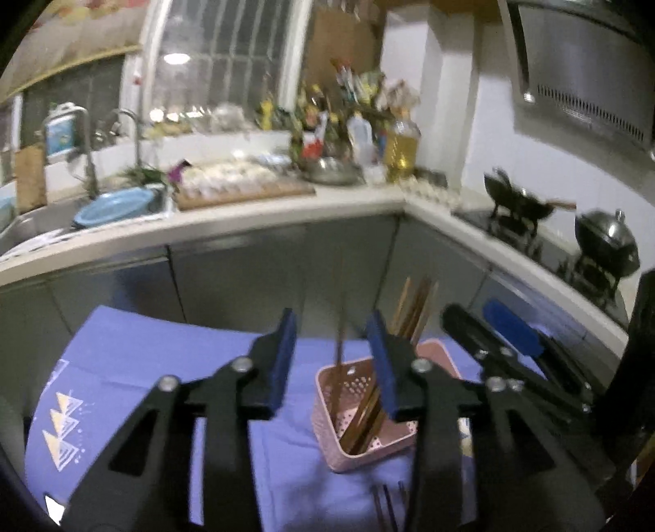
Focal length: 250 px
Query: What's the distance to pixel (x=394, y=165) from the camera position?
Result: 39.9 in
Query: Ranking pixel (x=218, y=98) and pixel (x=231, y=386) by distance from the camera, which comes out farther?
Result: pixel (x=218, y=98)
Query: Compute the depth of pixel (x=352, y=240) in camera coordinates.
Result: 31.7 in
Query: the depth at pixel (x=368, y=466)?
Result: 9.1 in
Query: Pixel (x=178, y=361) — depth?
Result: 12.4 in
